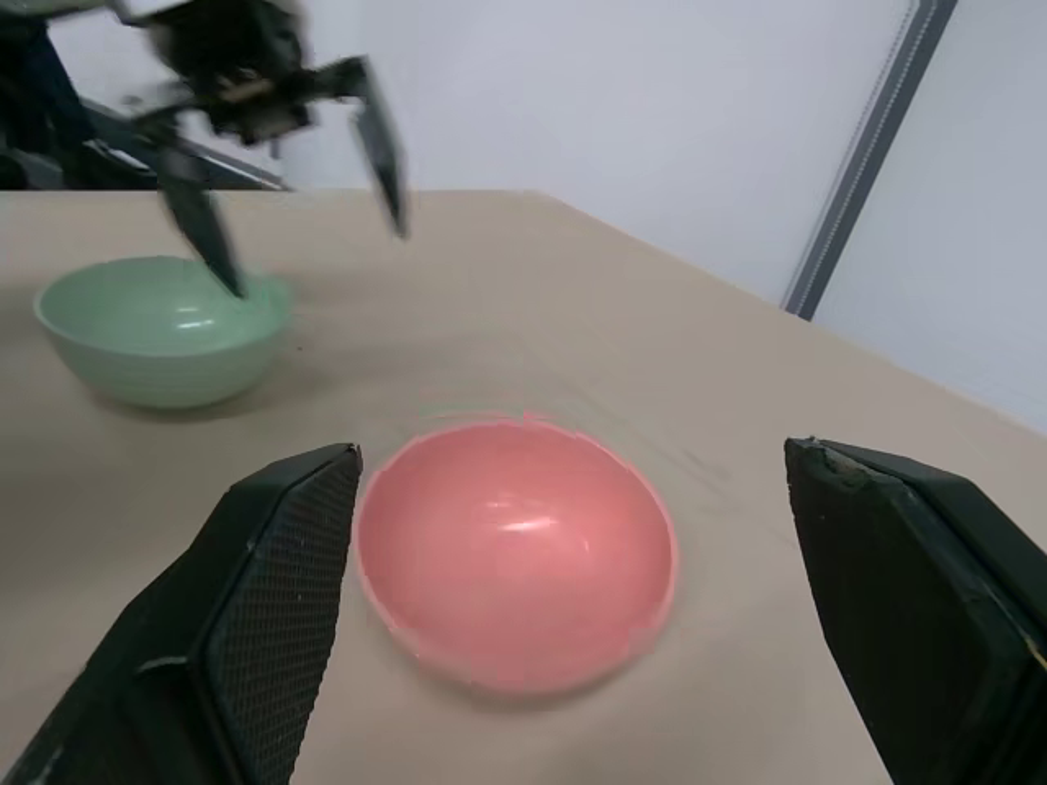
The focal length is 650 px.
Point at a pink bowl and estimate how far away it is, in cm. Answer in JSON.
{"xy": [517, 548], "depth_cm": 31.6}
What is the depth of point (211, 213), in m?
0.286
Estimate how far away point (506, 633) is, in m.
0.271
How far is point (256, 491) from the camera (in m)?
0.075
